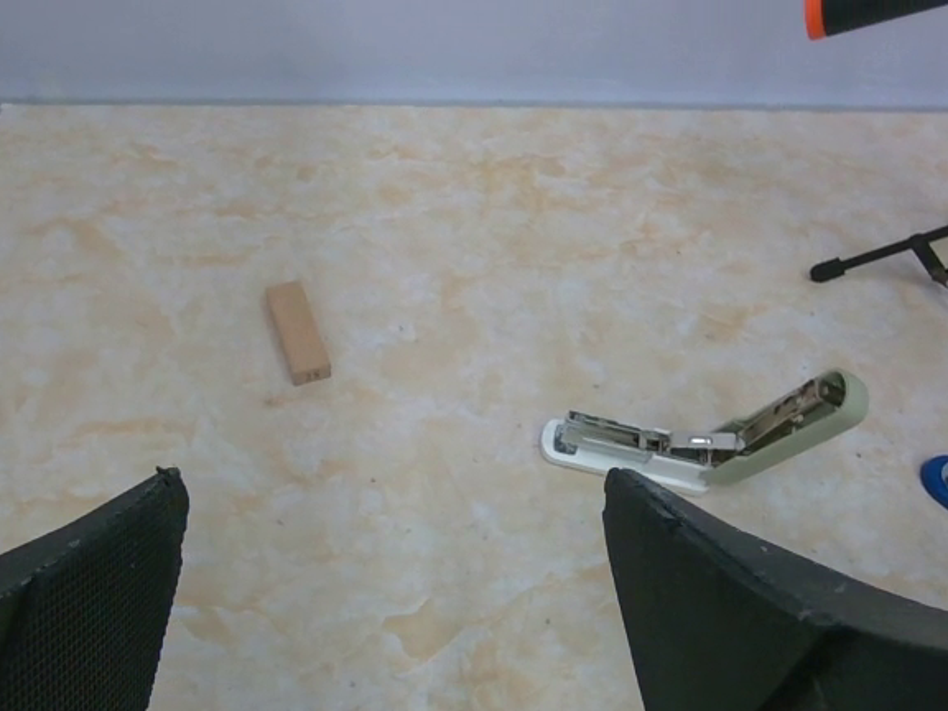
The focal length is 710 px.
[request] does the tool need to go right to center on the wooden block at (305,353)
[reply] No
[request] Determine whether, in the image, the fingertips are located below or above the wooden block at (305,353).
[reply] Below
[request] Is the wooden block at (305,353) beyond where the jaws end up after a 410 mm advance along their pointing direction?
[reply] No
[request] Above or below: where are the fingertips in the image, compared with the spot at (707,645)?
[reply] Above
